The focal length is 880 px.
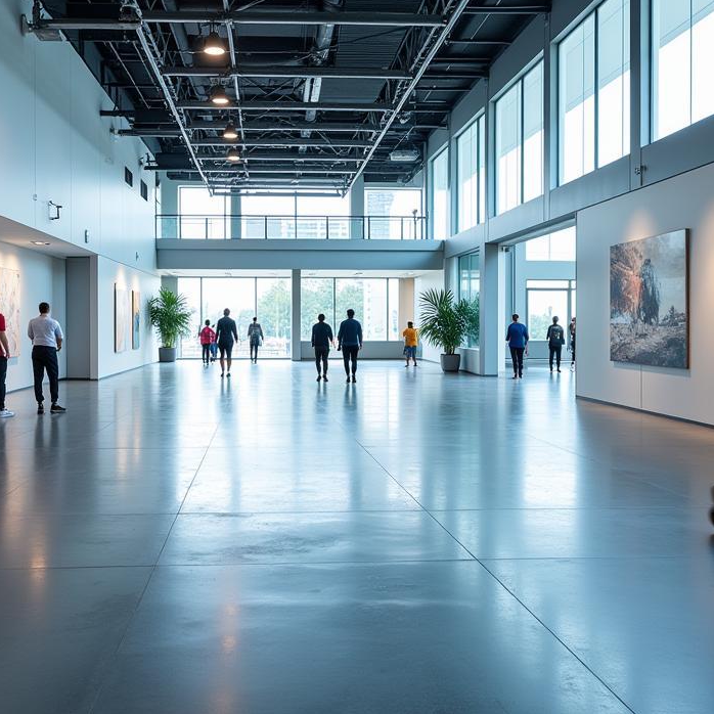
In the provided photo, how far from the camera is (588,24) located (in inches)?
608

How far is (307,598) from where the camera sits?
13.8ft

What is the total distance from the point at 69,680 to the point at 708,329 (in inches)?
395

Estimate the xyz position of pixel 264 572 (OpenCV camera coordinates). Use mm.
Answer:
(-484, 1125, 4642)

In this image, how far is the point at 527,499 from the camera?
6.57 meters

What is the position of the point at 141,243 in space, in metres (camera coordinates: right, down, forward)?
(-6.55, -3.44, 26.82)

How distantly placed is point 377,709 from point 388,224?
27.7 meters

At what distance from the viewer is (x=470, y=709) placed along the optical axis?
3017 millimetres

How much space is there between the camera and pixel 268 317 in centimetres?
3750

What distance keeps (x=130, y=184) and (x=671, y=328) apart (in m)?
16.9

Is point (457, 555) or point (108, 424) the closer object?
point (457, 555)

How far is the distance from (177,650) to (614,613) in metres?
1.92

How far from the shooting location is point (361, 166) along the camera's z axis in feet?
89.0

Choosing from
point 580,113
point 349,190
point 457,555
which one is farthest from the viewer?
point 349,190

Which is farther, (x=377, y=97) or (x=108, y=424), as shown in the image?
(x=377, y=97)

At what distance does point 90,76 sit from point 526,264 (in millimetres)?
16941

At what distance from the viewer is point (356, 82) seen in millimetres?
18924

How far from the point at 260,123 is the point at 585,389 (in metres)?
12.8

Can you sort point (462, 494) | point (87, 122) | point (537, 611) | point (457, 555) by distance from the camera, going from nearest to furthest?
point (537, 611), point (457, 555), point (462, 494), point (87, 122)

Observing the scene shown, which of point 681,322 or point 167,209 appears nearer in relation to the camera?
point 681,322

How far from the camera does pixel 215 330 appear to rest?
3407cm

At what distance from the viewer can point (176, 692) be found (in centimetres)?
315

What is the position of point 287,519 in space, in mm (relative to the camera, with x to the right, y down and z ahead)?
(-463, 1086, 5947)
